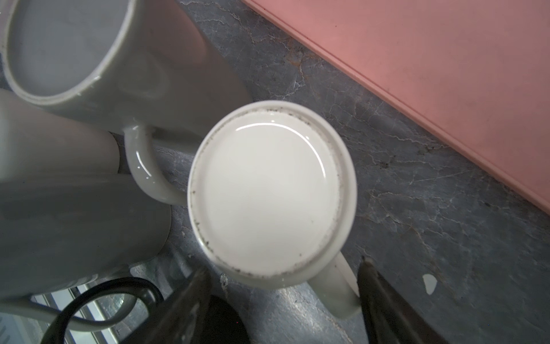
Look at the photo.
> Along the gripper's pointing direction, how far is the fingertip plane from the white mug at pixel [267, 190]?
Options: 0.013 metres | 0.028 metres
0.013 metres
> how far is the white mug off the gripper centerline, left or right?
0.005 metres left
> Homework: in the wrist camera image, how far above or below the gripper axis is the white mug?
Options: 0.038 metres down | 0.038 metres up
0.038 metres up
